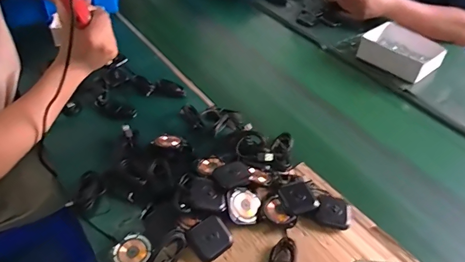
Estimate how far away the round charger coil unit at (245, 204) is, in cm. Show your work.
Edge pixels: (243, 187), (243, 225)
Real size ≈ 6.0 cm
Size in the image = 225 - 187 = 38 px
Focal length ≈ 370 px
Depth = focal length · real size / size in the image = 370 · 6.0 / 38 = 58.4 cm
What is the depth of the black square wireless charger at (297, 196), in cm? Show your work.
Edge pixels: (281, 206), (313, 194)
Real size ≈ 5.7 cm
Size in the image = √((313 - 281)² + (206 - 194)²) = 34 px
Depth = focal length · real size / size in the image = 370 · 5.7 / 34 = 62.0 cm
